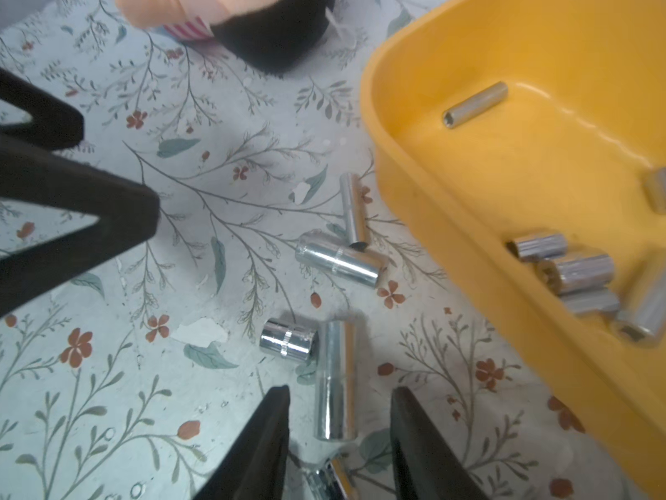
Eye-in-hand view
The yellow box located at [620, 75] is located twenty-three centimetres from the end effector's fingertips.
